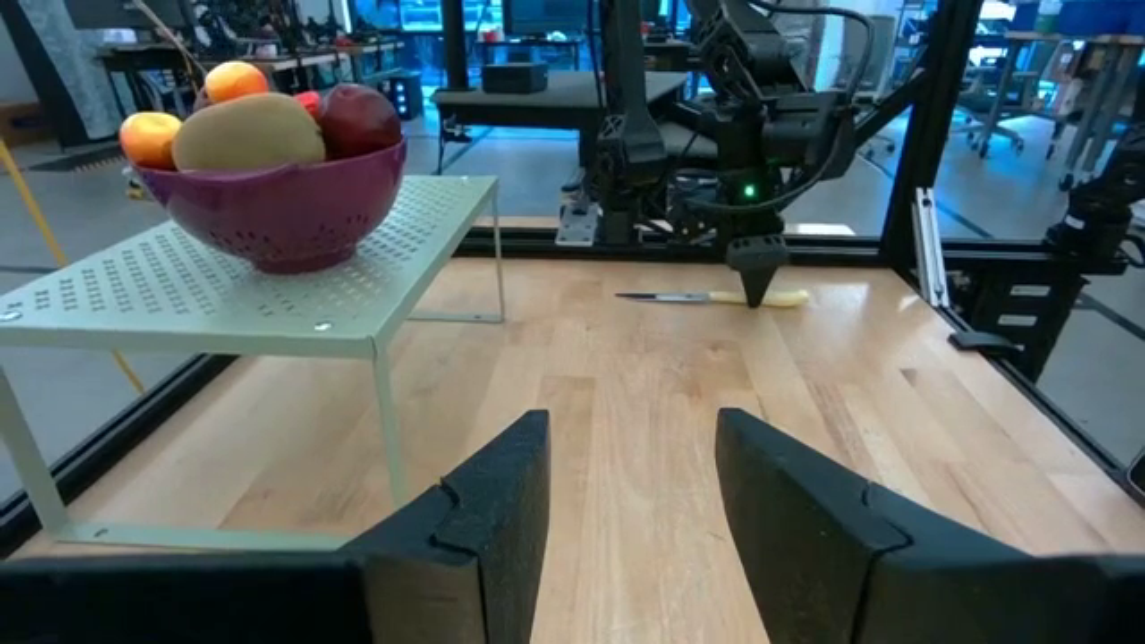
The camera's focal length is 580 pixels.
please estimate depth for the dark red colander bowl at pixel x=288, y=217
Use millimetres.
302 mm

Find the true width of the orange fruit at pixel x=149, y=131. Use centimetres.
2.4 cm

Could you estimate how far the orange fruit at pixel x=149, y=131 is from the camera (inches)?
11.4 in

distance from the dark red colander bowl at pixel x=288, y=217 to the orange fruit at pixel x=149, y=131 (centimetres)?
7.9 cm

